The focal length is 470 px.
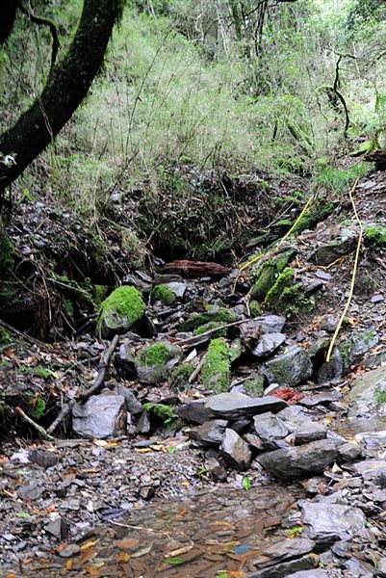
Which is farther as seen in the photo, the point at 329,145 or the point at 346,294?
the point at 329,145

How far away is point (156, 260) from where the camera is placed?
768cm

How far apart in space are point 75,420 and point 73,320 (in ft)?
6.30

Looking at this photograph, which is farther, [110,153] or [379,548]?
[110,153]

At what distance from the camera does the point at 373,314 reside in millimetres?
5398

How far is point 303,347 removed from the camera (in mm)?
5391

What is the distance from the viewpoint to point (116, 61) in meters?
7.56

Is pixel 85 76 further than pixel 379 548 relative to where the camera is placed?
Yes

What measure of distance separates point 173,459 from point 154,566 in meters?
1.21

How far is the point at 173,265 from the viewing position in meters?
7.54

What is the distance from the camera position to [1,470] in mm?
3246

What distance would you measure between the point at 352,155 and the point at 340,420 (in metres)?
6.53

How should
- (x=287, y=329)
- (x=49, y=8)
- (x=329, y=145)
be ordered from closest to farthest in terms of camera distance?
(x=49, y=8)
(x=287, y=329)
(x=329, y=145)

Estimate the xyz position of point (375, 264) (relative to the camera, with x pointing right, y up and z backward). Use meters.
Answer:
(2.30, 0.31, -5.96)

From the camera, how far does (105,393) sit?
444 cm

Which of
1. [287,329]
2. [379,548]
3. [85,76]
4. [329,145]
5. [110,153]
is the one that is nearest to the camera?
[379,548]

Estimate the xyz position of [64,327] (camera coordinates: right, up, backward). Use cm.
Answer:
(-152, -45, -559)

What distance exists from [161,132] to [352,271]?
12.2 ft

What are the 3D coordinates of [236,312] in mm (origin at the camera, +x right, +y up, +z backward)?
(568, -309, -6219)

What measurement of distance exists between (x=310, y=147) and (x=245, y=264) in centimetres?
364

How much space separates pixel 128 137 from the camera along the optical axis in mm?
6719

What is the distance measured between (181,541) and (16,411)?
1.87 meters

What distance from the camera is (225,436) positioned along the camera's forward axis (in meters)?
3.58
